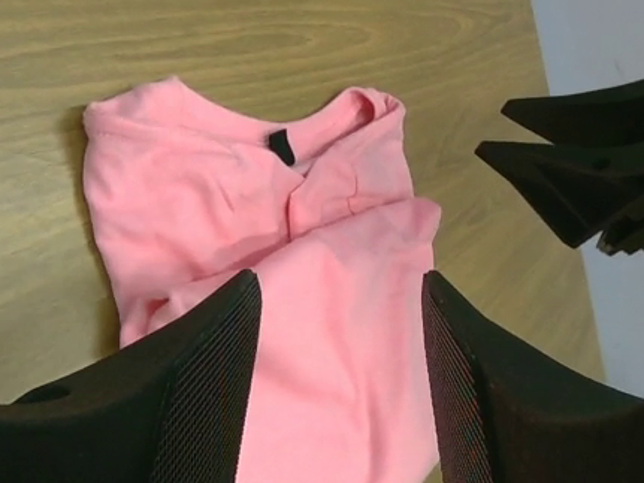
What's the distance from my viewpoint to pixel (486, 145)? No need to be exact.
330mm
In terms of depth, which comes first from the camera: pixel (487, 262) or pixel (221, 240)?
Pixel (221, 240)
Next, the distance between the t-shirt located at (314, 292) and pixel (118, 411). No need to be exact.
232mm
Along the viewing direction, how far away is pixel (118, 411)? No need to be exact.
68mm
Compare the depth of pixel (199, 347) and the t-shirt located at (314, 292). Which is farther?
The t-shirt located at (314, 292)
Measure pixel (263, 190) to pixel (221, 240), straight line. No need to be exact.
33mm
